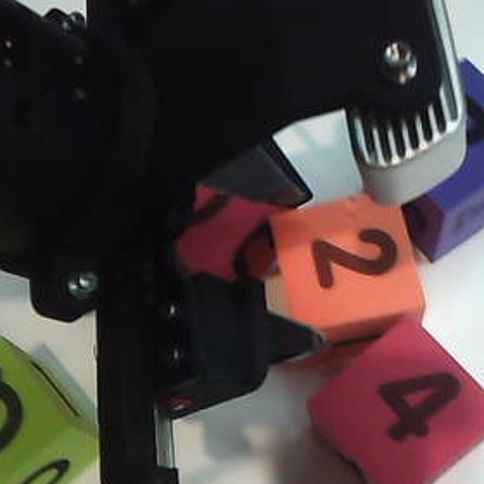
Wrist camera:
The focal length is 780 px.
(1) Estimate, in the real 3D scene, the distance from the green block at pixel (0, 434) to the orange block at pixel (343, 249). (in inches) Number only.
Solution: 5.8
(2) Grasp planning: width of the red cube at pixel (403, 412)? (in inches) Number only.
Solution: 2.0
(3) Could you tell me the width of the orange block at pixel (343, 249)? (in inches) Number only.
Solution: 1.9
